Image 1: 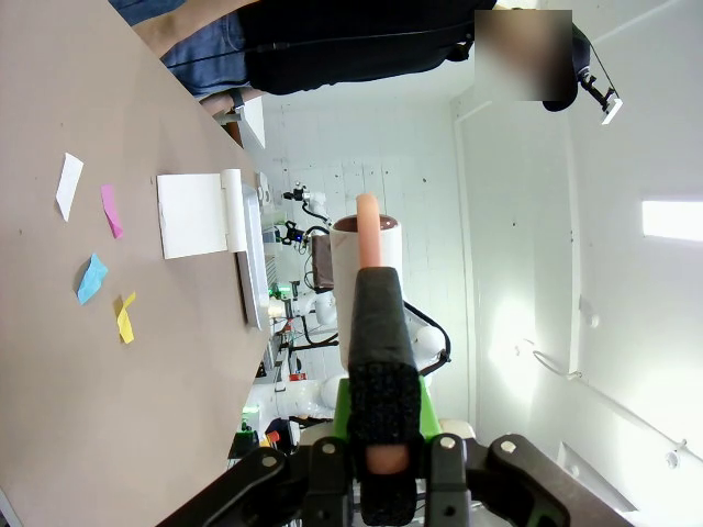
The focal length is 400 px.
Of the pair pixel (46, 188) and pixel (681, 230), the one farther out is pixel (681, 230).
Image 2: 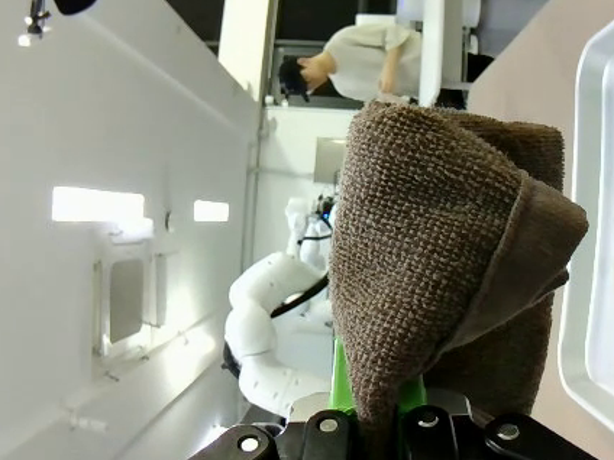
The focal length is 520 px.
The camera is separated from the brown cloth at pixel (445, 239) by 11 centimetres.
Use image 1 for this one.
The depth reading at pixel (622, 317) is 190 centimetres.
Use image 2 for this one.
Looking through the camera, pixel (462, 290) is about 11 centimetres away.
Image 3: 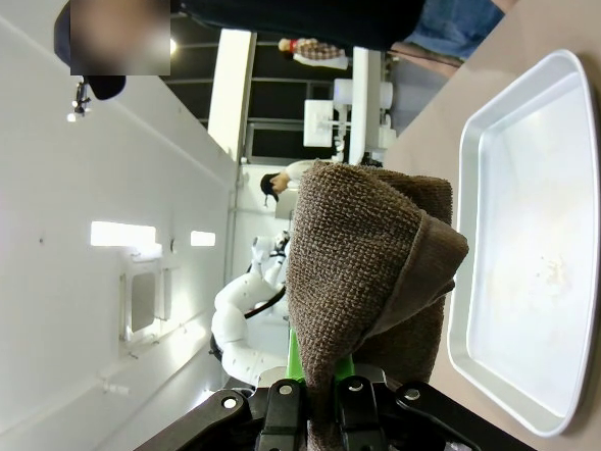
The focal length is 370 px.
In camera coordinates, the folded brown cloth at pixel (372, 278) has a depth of 11 centimetres.
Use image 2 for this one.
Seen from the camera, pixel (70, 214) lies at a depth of 264 centimetres.
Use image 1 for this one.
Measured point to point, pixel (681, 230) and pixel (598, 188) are 66 centimetres apart.
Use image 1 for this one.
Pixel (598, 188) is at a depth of 200 centimetres.
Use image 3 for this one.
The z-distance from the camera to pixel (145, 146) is 312 centimetres.
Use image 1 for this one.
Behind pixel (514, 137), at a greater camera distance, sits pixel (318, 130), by 101 centimetres.
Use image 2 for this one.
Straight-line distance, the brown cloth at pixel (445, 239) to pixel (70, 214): 284 centimetres.
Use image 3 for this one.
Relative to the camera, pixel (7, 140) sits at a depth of 151 centimetres.
